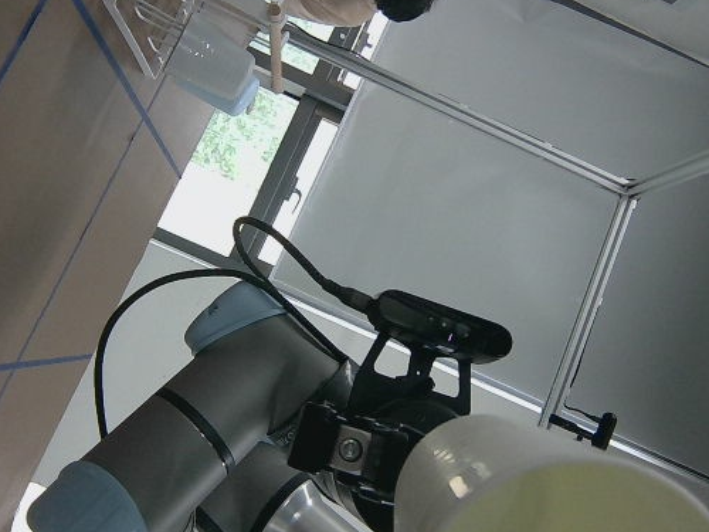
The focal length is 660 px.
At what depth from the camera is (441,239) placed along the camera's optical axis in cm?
280.3

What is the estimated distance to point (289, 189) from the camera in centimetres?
285.1

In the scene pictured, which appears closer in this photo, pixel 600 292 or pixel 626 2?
pixel 600 292

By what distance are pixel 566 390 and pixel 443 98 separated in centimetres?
68.6

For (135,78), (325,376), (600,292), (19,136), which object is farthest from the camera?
(600,292)

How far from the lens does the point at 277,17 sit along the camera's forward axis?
2.291ft

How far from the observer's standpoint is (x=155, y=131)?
105.7 cm

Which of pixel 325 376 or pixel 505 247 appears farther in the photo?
pixel 505 247

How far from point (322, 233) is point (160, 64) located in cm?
184.9

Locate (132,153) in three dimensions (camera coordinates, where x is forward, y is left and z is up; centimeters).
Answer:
(99.8, 33.7, 17.0)

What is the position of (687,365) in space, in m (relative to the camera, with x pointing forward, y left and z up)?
(2.816, -1.417, -0.423)

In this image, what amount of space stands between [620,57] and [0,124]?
291.9 cm

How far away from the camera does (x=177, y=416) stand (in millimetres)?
460

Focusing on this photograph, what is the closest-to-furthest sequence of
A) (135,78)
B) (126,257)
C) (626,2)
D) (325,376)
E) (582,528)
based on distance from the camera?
(582,528), (325,376), (135,78), (126,257), (626,2)

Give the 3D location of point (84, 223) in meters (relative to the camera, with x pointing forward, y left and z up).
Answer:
(0.929, 0.380, 0.060)

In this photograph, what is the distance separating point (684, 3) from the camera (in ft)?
8.538

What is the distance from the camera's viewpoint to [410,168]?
2.830 meters

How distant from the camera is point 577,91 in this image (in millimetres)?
2916

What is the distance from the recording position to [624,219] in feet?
4.821

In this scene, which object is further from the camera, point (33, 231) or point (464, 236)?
point (464, 236)

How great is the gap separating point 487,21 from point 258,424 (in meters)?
2.801

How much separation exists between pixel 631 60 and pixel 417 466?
3158 millimetres

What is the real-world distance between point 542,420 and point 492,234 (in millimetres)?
1507
